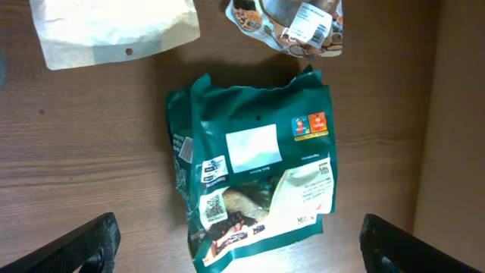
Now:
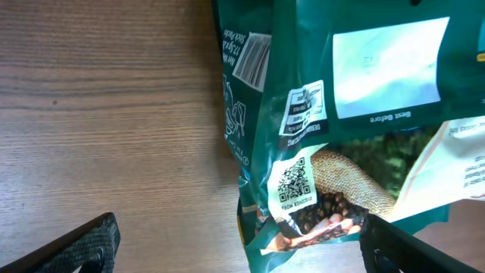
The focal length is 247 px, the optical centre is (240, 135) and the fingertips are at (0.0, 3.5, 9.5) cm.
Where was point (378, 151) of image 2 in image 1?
[255, 187]
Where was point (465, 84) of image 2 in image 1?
[292, 151]
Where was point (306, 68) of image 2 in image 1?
[212, 151]
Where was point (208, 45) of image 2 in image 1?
[165, 141]
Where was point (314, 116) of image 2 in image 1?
[221, 173]
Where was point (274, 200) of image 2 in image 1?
[203, 217]
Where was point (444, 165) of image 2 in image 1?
[290, 191]
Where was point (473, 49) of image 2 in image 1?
[291, 136]
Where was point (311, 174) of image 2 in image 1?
[223, 203]
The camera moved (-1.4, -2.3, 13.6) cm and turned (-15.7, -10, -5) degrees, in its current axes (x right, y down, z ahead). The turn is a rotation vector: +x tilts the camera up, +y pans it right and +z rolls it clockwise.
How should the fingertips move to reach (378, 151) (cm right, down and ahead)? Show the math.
Same point in image 1: (255, 187)
Lens distortion: small
With the camera's turn undone = (255, 187) rotated by (15.7, 10, 5) degrees = (297, 122)
Disparity in x = 297 - 378 = -81 px
Pixels from centre = 297 - 240 = 57 px
Depth = (focal length * move right - pixels from centre * move ahead) / disparity = (247 * (-1.4) - 57 * 13.6) / (-81) = (-345.8 - 775.2) / (-81) = -1121 / (-81) = 13.8 cm
Right of the camera = (x - centre x) * depth / focal length = (378 - 240) * 13.8 / 247 = 7.7 cm
Down from the camera = (y - centre y) * depth / focal length = (151 - 135) * 13.8 / 247 = 0.9 cm
Offset = (right, down, depth) - fingertips = (7.7, 0.9, 13.8) - (0.0, 3.5, 9.5) = (7.7, -2.6, 4.3) cm
Between the fingers? no
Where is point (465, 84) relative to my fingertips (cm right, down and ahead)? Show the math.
Same point in image 1: (292, 151)
Lens distortion: small
With the camera's turn undone = (292, 151) rotated by (15.7, 10, 5) degrees = (342, 88)
Disparity in x = 342 - 465 = -123 px
Pixels from centre = 342 - 240 = 102 px
Depth = (focal length * move right - pixels from centre * move ahead) / disparity = (247 * (-1.4) - 102 * 13.6) / (-123) = (-345.8 - 1387.2) / (-123) = -1733 / (-123) = 14.1 cm
Right of the camera: about 13.0 cm
Down from the camera: about -3.0 cm
Offset = (right, down, depth) - fingertips = (13.0, -3.0, 14.1) - (0.0, 3.5, 9.5) = (13.0, -6.5, 4.6) cm
Between the fingers? no
